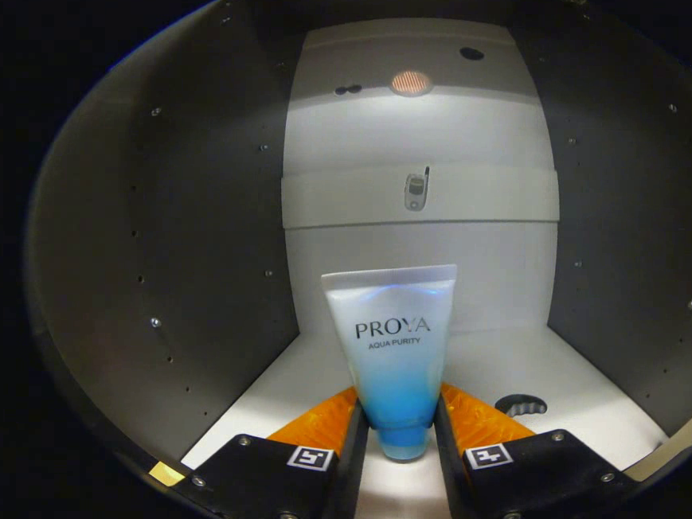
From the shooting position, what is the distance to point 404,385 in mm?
88

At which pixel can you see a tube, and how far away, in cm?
(394, 351), 8.7 cm

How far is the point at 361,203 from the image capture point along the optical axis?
29.0 cm

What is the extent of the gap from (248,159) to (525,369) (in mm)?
371

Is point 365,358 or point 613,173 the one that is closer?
point 365,358

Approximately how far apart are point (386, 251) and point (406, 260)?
0.026m

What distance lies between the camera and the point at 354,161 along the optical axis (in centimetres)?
28.8

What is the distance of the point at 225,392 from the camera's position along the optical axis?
0.180m

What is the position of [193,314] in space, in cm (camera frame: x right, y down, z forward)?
(-11.8, 4.4, 16.9)

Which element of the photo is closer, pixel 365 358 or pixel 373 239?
pixel 365 358

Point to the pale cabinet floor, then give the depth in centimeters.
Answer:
[589, 421], 9.0 centimeters

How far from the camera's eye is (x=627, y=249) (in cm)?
11.4

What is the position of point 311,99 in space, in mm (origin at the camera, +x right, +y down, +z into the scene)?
(-63, -251, 295)

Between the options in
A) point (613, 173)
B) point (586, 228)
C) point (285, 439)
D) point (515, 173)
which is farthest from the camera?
point (515, 173)

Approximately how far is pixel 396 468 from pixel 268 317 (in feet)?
0.700

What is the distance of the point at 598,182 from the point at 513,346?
0.227 m

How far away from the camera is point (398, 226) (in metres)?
0.284

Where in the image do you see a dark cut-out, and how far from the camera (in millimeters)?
(521,405), 143 millimeters

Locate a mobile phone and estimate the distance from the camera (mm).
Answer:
(416, 191), 274 mm

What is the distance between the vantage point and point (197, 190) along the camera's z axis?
0.582 ft

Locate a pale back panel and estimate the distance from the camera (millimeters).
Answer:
[419, 247], 281 millimeters

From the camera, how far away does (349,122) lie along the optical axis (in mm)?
285
